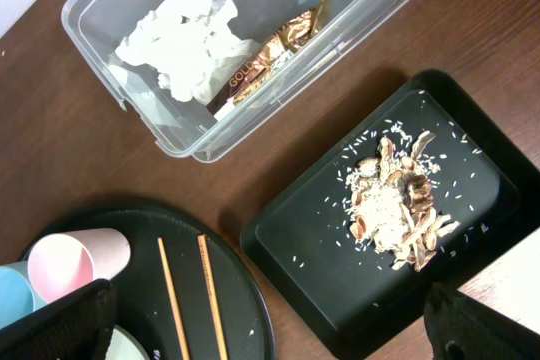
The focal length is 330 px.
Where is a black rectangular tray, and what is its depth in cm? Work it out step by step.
Location: (356, 300)
Edges: (295, 309), (500, 131)
Size in the image = √((500 − 295)² + (309 − 131)²) = 271 px
Physical size ≈ 27.4 cm
Distance = focal length × physical size ÷ size in the image = 330 × 27.4 ÷ 271 = 33.4 cm
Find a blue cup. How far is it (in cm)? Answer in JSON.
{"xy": [5, 299], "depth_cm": 37.1}
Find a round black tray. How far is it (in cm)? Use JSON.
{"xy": [145, 220], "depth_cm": 40.0}
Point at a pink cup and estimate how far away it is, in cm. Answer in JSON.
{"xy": [76, 256], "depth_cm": 35.2}
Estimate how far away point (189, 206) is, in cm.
39.6
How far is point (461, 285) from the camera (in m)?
0.324
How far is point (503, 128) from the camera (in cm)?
34.2
